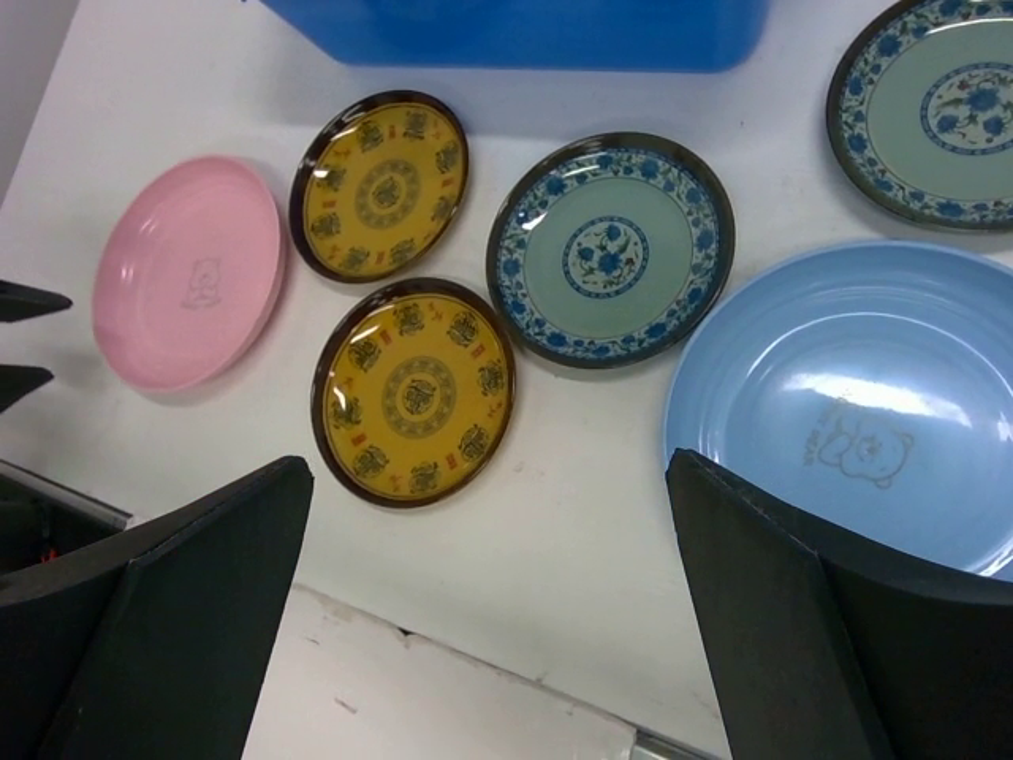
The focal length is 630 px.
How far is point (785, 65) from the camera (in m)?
0.386
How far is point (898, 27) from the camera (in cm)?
35.7
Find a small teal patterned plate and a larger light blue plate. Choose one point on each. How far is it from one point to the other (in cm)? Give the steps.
Small teal patterned plate: pixel (610, 254), depth: about 39.7 cm
Larger light blue plate: pixel (846, 383), depth: about 33.5 cm
Gap across the image: about 14.4 cm
Depth gap = 39.7 - 33.5 = 6.2 cm
Distance = sqrt(gap across the image^2 + depth gap^2) = sqrt(14.4^2 + 6.2^2) = 15.7 cm
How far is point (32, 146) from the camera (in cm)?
65.6
